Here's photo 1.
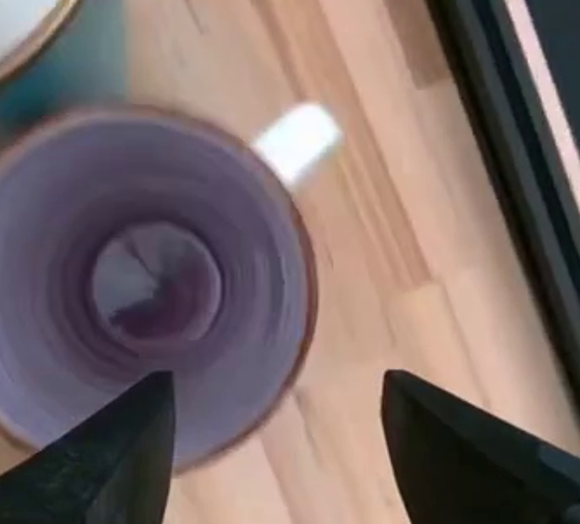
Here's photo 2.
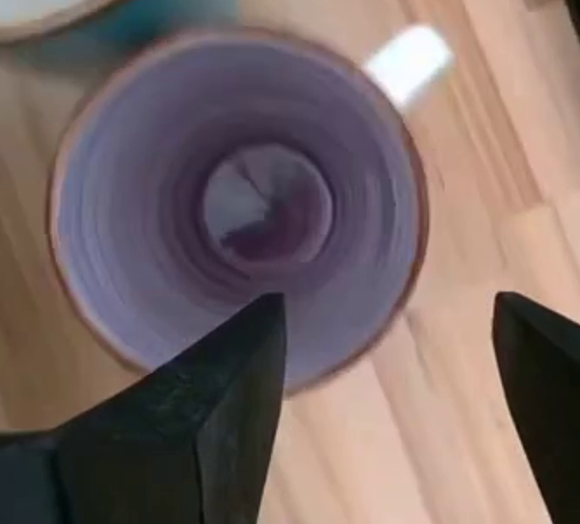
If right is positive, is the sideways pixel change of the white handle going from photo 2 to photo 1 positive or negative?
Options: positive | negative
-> negative
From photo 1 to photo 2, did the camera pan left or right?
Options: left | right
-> left
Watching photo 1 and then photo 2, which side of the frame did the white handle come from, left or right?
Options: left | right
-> left
